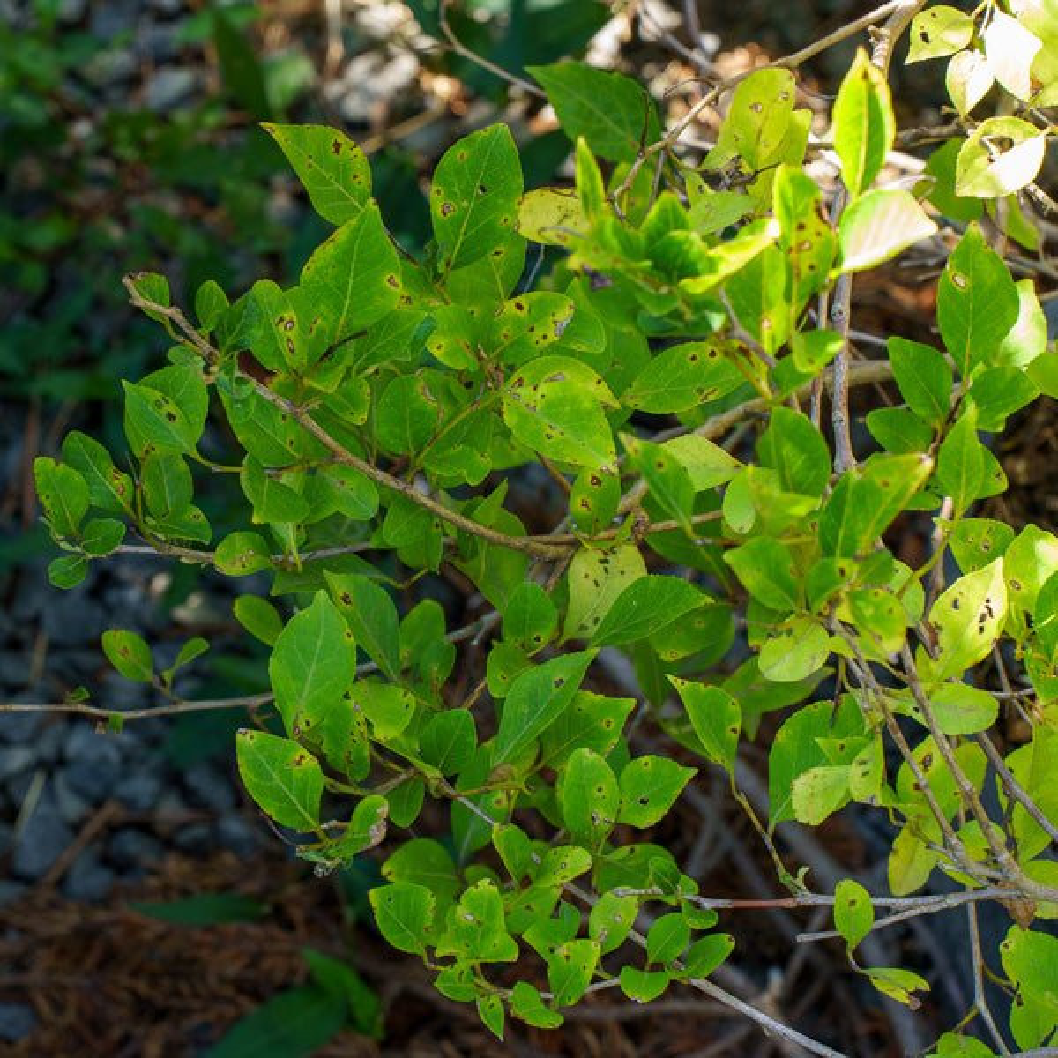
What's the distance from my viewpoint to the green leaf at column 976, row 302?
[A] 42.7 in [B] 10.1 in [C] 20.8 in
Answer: C
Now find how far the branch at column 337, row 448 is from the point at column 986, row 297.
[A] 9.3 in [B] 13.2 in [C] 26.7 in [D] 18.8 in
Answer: A
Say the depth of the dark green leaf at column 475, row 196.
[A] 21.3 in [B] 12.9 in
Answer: A
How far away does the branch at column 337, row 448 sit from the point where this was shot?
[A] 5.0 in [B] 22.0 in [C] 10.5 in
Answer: B
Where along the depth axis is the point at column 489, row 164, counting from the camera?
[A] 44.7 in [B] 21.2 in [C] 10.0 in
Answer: B
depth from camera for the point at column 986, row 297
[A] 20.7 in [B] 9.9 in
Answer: A
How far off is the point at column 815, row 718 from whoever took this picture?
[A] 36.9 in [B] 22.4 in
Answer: B
